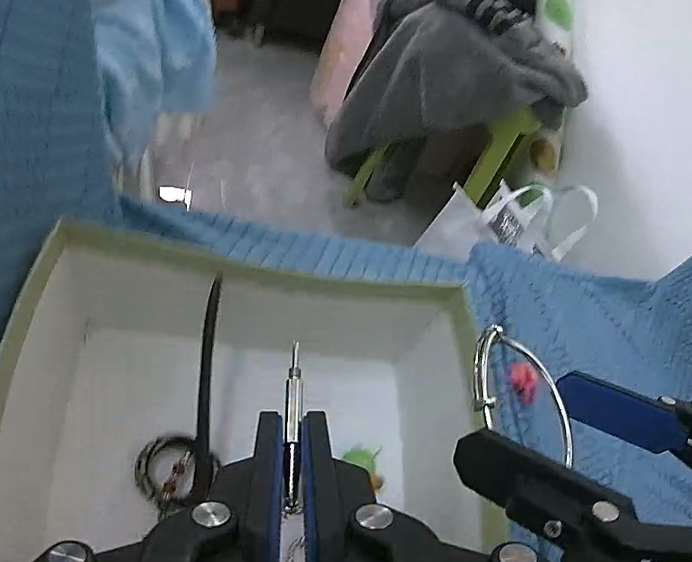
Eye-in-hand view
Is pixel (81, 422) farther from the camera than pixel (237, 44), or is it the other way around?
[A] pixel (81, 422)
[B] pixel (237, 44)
[B] pixel (237, 44)
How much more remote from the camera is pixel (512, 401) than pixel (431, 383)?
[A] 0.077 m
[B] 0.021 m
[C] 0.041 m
[A] 0.077 m
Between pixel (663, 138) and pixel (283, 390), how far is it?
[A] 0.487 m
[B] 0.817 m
[B] 0.817 m
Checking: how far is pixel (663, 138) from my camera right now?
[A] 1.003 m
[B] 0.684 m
[B] 0.684 m
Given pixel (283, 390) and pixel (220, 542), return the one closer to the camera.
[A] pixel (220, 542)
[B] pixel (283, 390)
[A] pixel (220, 542)
